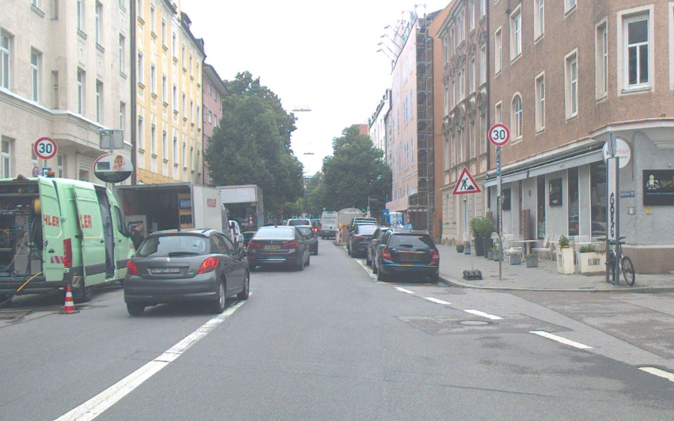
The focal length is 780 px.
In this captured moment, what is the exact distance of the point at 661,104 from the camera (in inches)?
788

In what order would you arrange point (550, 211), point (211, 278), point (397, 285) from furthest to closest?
point (550, 211) > point (397, 285) > point (211, 278)

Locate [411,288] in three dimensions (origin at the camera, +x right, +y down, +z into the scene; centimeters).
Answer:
(187, 186, 1939)

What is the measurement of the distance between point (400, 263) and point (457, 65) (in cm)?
2800

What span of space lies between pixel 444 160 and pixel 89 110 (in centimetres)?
2537

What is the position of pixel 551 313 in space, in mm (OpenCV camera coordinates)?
(3764, 1719, 13410)

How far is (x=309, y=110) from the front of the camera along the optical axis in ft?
186

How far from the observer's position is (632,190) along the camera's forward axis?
20882 mm

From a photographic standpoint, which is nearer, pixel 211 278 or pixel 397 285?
pixel 211 278

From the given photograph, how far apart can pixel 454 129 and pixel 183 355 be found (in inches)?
1601

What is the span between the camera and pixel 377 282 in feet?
69.8

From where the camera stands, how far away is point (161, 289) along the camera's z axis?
13339 mm

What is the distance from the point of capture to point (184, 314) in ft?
45.5

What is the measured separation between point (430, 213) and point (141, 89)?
2389 cm

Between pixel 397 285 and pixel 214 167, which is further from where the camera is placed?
pixel 214 167

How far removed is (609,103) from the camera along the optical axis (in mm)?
21119

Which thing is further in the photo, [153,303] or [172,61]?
[172,61]

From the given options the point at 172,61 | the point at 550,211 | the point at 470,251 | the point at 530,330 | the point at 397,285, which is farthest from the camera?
the point at 172,61

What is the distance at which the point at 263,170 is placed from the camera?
65728 mm

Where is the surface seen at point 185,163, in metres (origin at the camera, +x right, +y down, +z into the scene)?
(-12.29, -3.60, 63.87)

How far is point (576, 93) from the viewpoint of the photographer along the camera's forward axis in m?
25.7

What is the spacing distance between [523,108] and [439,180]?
24.9 metres

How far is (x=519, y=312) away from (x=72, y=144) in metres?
25.1
